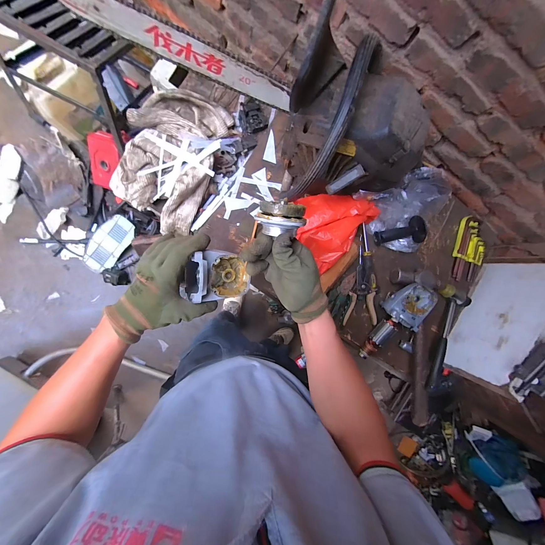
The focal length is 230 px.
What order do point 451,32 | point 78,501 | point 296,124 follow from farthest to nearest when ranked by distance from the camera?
point 451,32
point 296,124
point 78,501

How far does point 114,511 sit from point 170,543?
0.051 metres

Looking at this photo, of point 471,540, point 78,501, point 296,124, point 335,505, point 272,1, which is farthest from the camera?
point 471,540

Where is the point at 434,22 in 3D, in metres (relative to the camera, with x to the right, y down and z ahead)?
(0.324, -0.501, 0.459)

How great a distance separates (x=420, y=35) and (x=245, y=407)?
0.803 m

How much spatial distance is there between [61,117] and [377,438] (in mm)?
1491

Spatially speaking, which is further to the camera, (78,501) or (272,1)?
(272,1)

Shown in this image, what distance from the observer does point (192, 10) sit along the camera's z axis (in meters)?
0.762

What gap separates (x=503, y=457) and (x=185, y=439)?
1.793 meters

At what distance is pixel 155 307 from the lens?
1.027 ft

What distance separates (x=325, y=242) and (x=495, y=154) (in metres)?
0.554

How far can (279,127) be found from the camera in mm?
537

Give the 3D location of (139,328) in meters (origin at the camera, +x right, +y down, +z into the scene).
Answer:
(-0.184, 0.077, 0.317)

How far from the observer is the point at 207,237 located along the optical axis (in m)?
0.345

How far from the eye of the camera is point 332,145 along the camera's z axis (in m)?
0.340

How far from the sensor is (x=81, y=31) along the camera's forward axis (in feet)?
2.266

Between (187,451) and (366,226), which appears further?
(366,226)

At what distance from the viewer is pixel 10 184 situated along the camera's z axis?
4.122ft

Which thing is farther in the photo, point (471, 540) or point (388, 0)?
point (471, 540)

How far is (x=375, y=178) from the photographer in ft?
1.473

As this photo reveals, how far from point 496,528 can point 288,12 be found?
2440 millimetres

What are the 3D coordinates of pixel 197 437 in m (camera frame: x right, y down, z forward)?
(-0.087, 0.191, 0.265)

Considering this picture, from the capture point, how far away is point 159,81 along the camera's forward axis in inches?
33.59
